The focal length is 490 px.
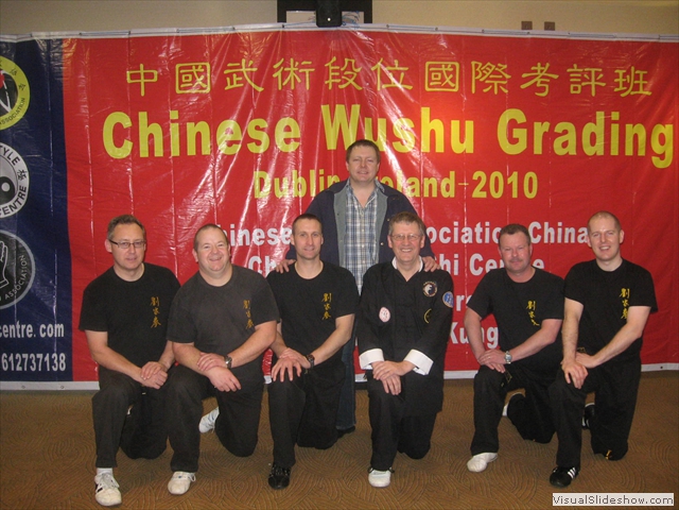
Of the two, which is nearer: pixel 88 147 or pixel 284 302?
pixel 284 302

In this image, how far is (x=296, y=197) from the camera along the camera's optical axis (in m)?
3.72

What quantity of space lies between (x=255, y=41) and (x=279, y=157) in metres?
0.85

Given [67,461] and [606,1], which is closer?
[67,461]

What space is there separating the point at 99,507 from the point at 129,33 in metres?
3.11

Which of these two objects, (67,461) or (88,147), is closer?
(67,461)

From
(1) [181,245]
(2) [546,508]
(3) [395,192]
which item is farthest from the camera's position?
(1) [181,245]

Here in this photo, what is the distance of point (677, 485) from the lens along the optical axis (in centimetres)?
235

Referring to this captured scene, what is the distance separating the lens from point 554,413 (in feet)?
7.95

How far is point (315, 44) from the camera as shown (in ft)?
11.9

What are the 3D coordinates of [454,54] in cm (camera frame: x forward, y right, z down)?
(368, 86, -150)

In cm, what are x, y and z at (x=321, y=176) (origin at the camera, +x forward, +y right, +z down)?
(370, -13, -59)

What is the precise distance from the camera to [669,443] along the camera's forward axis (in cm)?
278

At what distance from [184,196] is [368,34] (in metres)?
1.82

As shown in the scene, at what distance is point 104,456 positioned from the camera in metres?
2.29

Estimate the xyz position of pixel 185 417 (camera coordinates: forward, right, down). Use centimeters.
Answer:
(237, -74, 78)

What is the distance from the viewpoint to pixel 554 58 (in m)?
3.73

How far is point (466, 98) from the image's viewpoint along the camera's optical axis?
3713 millimetres

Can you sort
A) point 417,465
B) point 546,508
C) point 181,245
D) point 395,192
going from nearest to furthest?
point 546,508 → point 417,465 → point 395,192 → point 181,245

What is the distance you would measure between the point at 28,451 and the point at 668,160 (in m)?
4.85

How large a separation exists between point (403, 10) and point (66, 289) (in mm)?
3547

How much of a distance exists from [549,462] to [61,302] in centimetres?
348

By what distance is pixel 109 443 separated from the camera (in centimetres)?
229
